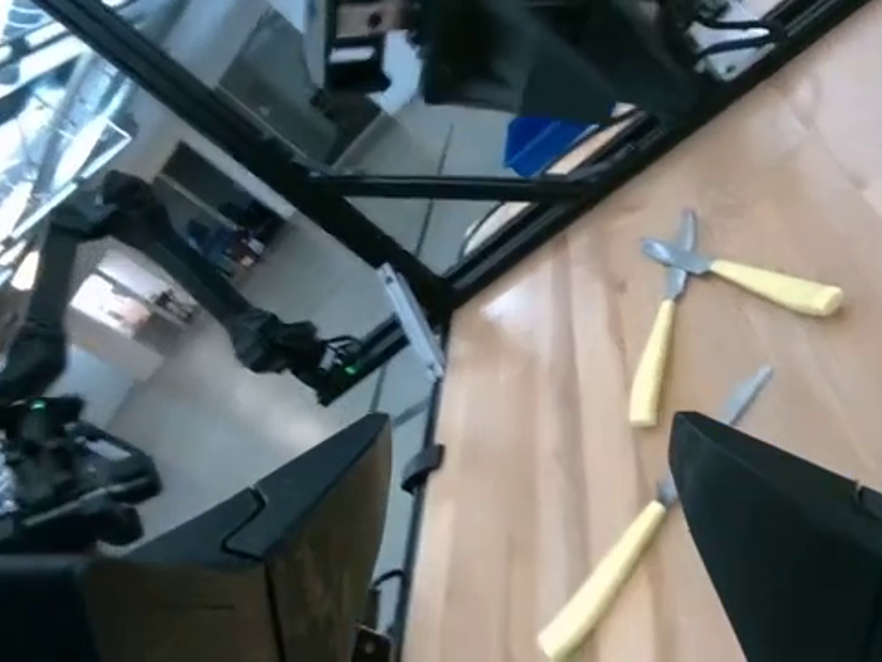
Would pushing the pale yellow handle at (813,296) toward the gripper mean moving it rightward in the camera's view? No.
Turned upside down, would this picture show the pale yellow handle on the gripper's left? Yes.
